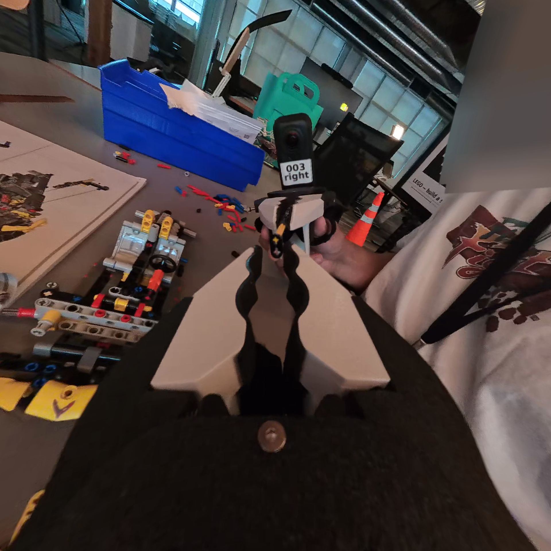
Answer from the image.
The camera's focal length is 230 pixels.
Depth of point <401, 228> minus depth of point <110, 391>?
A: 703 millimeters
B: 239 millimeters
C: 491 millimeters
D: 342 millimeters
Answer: A
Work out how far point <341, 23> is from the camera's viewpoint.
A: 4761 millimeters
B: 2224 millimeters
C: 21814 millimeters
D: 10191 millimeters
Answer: A
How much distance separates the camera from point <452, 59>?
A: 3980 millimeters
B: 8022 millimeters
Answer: A
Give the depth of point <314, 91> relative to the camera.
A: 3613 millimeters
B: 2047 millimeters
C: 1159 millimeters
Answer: C
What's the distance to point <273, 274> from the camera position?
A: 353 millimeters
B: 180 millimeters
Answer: A
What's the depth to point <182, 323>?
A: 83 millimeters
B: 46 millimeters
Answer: A
